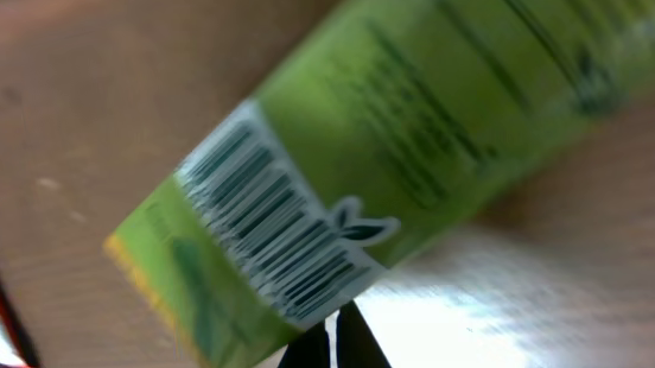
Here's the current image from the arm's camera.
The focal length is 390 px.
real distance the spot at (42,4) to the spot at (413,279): 6 inches.
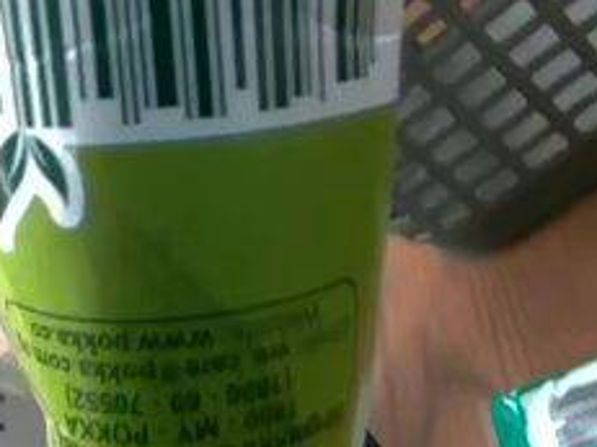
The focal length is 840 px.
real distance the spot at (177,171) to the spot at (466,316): 21 inches.
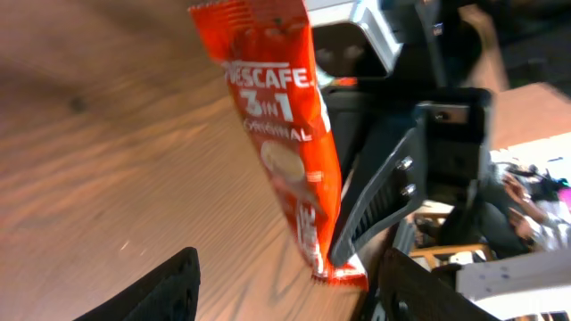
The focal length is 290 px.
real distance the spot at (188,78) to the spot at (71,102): 5 inches.
